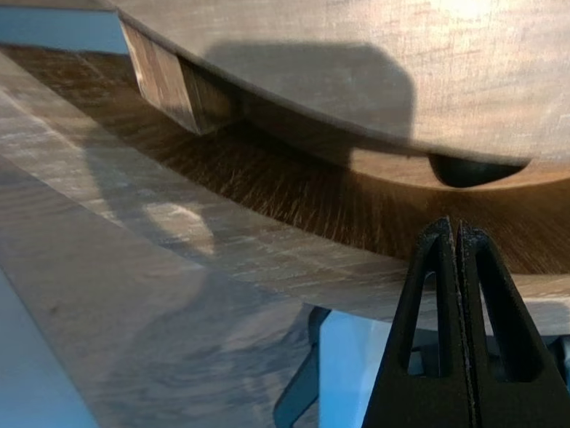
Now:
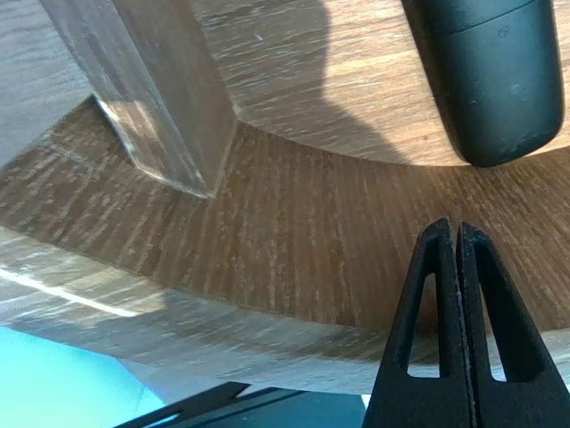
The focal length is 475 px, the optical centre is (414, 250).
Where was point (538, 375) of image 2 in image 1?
on the gripper
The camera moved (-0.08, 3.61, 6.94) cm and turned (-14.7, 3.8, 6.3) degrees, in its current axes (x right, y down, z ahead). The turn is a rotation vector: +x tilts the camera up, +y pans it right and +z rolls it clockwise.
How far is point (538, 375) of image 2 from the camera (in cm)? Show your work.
Same point in image 1: it moves with the camera, so can't triangulate
Depth ≈ 8.4 cm
